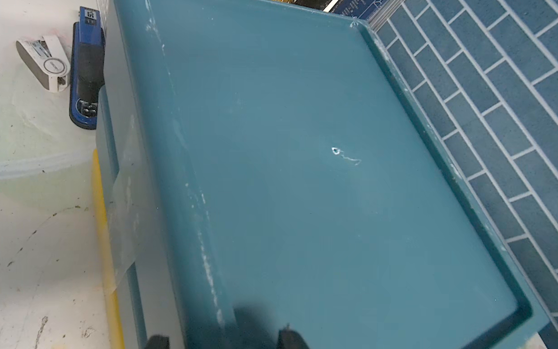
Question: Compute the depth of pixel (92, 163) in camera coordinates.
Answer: 0.301 m

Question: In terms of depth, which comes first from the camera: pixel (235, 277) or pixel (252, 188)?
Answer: Pixel (235, 277)

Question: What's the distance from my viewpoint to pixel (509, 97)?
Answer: 0.648 m

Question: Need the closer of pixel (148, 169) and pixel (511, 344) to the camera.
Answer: Pixel (148, 169)

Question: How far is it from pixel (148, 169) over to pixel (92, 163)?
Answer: 0.249 m

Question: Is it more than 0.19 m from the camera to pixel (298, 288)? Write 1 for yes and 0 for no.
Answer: 0

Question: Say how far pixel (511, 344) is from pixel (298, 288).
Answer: 0.112 m

